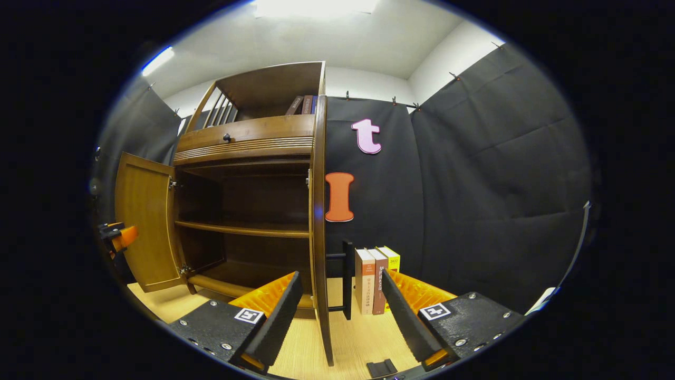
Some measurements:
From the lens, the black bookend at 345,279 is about 191 mm away.
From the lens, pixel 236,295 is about 403 mm away.
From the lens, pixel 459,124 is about 721 mm away.
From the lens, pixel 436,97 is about 868 mm away.
